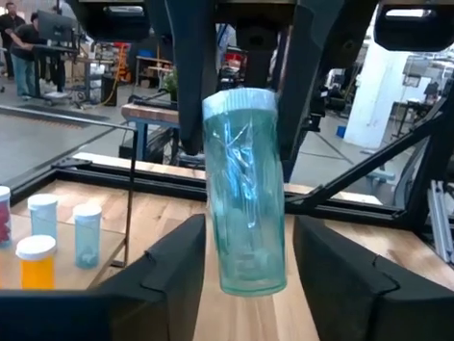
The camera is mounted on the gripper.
You're looking through the wrist camera. How would you move to aim straight at the teal bottle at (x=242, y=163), in m? Answer in a sentence. Answer: To face the teal bottle head-on, the hand should translate 0.005 metres left and 0.022 metres up.
Give the depth of the teal bottle relative to the camera. Give it in m. Answer in a sentence. Answer: The camera sees the teal bottle at a depth of 0.109 metres.
How far must the end effector travel sideways and vertically to aim directly at the cap at (x=36, y=249), in m? Answer in a sentence. Answer: The alignment correction needed for the cap at (x=36, y=249) in the gripper's frame is 0.157 metres left and 0.078 metres down.
Along the direction of approach, how far does the cap at (x=36, y=249) lie ahead of the tips, in m? Answer in a sentence. Answer: Depth-wise, along the approach, the cap at (x=36, y=249) lies in front of the fingers by 0.107 metres.
